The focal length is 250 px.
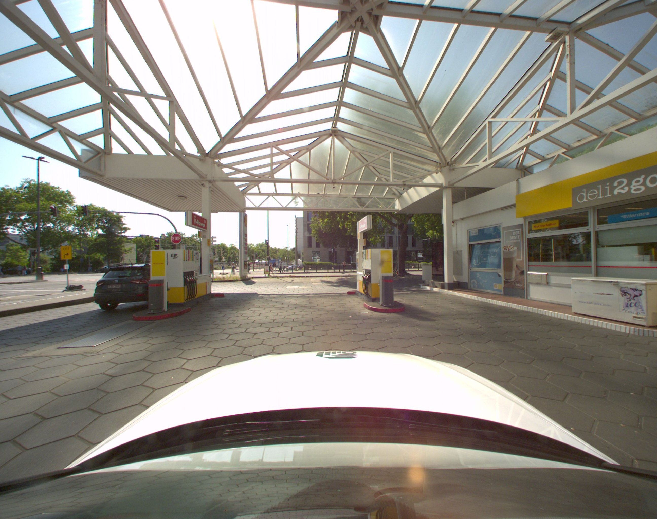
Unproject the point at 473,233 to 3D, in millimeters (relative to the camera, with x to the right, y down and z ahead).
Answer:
(6422, -1095, 11218)

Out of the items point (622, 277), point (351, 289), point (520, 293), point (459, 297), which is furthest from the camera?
point (351, 289)

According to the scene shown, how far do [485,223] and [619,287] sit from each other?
18.2 feet

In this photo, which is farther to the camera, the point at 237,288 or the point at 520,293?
the point at 237,288

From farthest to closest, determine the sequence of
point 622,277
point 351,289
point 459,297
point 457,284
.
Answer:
1. point 351,289
2. point 457,284
3. point 459,297
4. point 622,277

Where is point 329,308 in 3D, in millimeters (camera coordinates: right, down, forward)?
(-122, 1605, 7969)

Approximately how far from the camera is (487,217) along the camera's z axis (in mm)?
10361

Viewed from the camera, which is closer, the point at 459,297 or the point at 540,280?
the point at 540,280

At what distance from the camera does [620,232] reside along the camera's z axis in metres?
6.10

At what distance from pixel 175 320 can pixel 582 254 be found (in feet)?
37.6

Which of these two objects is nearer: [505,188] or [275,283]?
[505,188]

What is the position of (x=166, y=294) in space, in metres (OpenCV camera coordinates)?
(-4.74, 1.03, 6.99)

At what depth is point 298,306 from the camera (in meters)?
8.37

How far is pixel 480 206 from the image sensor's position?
34.4 ft

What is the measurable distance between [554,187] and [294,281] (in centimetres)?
1649

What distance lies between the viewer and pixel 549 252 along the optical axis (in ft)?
29.3

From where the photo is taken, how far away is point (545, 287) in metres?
7.95

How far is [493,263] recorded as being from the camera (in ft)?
33.3

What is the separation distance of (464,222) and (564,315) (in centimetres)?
646

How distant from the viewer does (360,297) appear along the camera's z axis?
10126 millimetres

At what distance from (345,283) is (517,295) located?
10565mm

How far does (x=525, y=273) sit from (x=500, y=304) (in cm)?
167

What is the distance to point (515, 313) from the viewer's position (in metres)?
6.80
